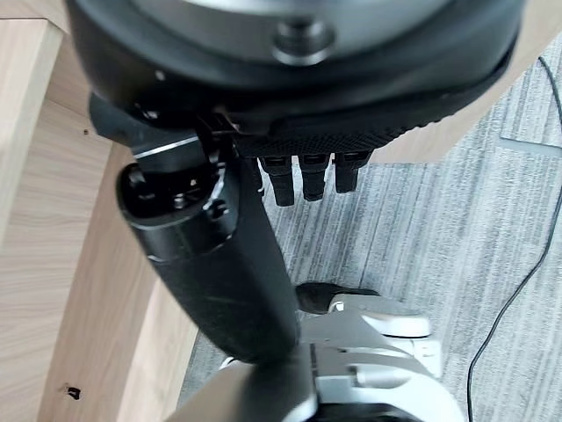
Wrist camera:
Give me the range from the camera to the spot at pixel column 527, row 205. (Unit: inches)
approximately 20.8 in
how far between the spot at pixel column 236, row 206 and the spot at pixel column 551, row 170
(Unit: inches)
approximately 28.1 in
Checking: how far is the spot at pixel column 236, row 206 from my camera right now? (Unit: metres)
approximately 0.063 m
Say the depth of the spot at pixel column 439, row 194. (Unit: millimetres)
approximately 569 mm
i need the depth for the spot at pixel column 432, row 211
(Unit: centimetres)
approximately 57.0 cm
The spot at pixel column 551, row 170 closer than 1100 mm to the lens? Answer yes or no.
yes
